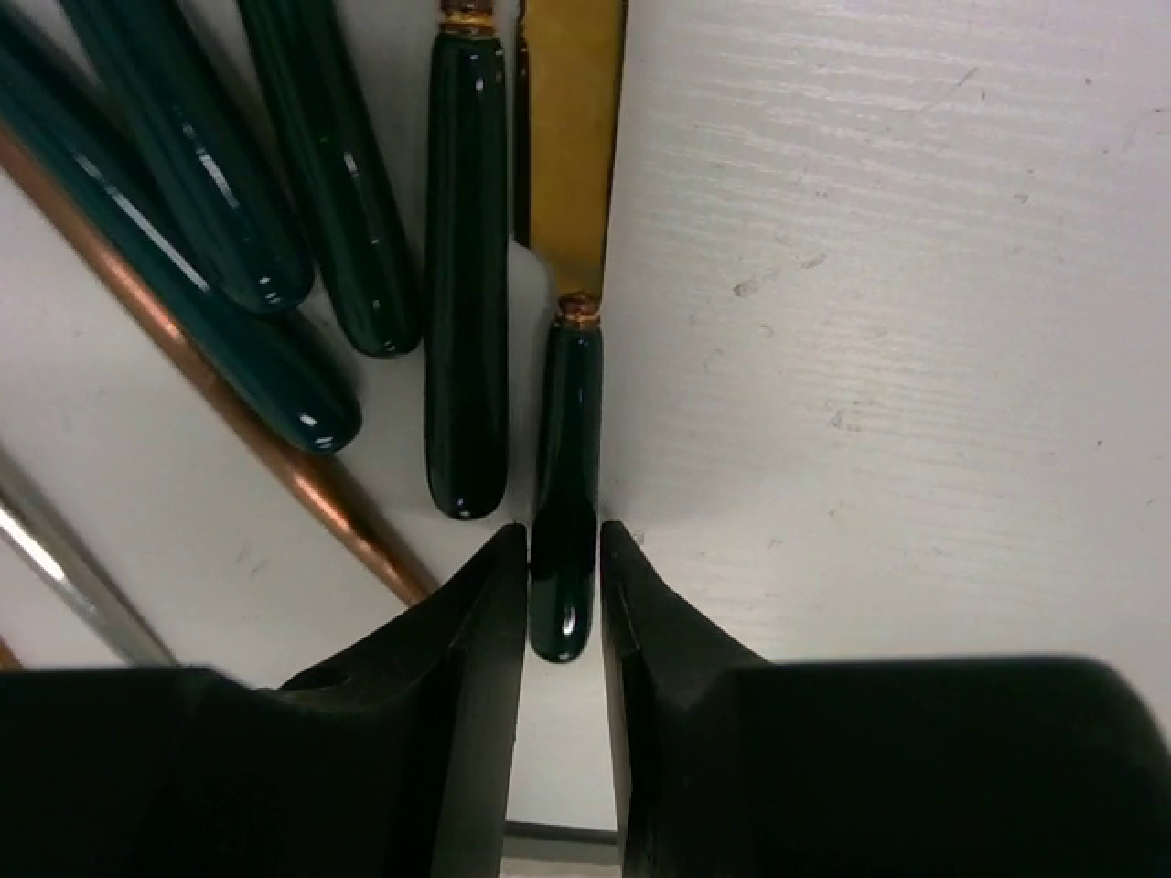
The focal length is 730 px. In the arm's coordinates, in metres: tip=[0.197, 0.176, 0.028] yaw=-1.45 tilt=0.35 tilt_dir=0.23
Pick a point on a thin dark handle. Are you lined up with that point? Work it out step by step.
Thin dark handle: at (562, 553)
Going straight down, the gripper lands at: (563, 537)
Error right in the image: about 0.000 m
Error up in the image: about 0.001 m
Image right, in the arm's axes = (cos(yaw), sin(yaw)) = (cos(-1.45), sin(-1.45)) = (0.121, -0.993)
Image up, in the arm's axes = (-sin(yaw), cos(yaw)) = (0.993, 0.121)
Move = error right * image right + error up * image up = 0.000 * (0.121, -0.993) + 0.001 * (0.993, 0.121) = (0.001, 0.000) m
Target = tip + move = (0.197, 0.176) + (0.001, 0.000) = (0.198, 0.176) m
Length of the move = sqrt(0.001^2 + 0.000^2) = 0.001 m
Lined up (within 0.02 m)? 0.001 < 0.02, so yes
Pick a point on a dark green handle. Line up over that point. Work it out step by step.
Dark green handle: at (311, 86)
Going straight down, the gripper lands at: (563, 537)
Error right in the image: about -0.032 m
Error up in the image: about 0.084 m
Image right, in the arm's axes = (cos(yaw), sin(yaw)) = (cos(-1.45), sin(-1.45)) = (0.121, -0.993)
Image up, in the arm's axes = (-sin(yaw), cos(yaw)) = (0.993, 0.121)
Move = error right * image right + error up * image up = -0.032 * (0.121, -0.993) + 0.084 * (0.993, 0.121) = (0.080, 0.042) m
Target = tip + move = (0.197, 0.176) + (0.080, 0.042) = (0.277, 0.218) m
Length of the move = sqrt(0.080^2 + 0.042^2) = 0.090 m
Lined up before the move (within 0.02 m)? 0.090 >= 0.02, so no
